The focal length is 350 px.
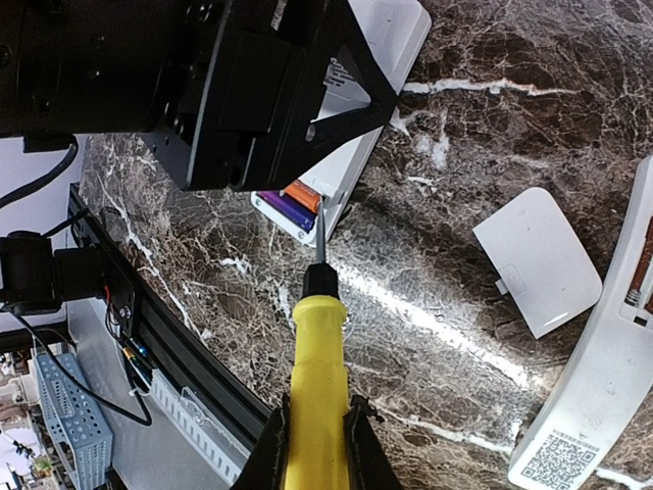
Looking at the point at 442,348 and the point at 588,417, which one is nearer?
the point at 588,417

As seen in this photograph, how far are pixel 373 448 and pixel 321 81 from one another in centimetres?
9.8

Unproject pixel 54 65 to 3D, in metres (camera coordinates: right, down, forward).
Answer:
(-0.066, -0.045, 0.062)

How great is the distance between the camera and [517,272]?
123mm

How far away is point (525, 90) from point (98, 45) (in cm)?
15.7

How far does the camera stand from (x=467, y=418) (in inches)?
5.81

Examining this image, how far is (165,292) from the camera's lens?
0.296 metres

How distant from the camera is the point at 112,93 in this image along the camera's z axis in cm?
7.9

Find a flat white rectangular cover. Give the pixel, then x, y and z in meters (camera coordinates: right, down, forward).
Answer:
(538, 260), at (0.087, 0.006, 0.118)

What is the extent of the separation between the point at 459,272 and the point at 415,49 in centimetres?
10.6

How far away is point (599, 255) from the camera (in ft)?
0.363

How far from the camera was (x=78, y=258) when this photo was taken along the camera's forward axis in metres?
0.333

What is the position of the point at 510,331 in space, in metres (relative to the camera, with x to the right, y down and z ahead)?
(0.086, 0.038, 0.135)

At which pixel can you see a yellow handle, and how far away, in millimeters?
(318,347), 101 millimeters

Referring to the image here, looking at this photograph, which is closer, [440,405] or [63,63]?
[63,63]

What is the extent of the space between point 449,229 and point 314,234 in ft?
0.209

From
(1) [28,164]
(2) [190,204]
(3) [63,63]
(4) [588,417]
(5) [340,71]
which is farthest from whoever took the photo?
(1) [28,164]

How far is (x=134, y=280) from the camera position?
0.327 metres

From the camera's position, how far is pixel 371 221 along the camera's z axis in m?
0.172
